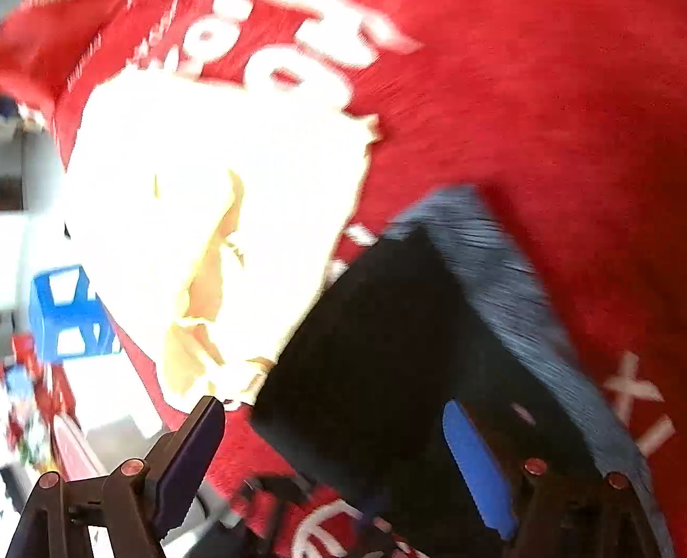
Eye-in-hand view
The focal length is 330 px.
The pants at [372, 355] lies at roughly 20.4 centimeters from the camera.
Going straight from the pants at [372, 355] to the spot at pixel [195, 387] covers 16.7 centimeters.
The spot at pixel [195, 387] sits 25.8 centimeters from the camera.
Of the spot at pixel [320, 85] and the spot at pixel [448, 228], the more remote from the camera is the spot at pixel [320, 85].
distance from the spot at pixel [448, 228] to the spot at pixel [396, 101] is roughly 12.0 centimeters
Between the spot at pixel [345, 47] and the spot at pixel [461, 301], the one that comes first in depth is the spot at pixel [461, 301].
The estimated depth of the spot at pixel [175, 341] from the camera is 26.3 centimeters.
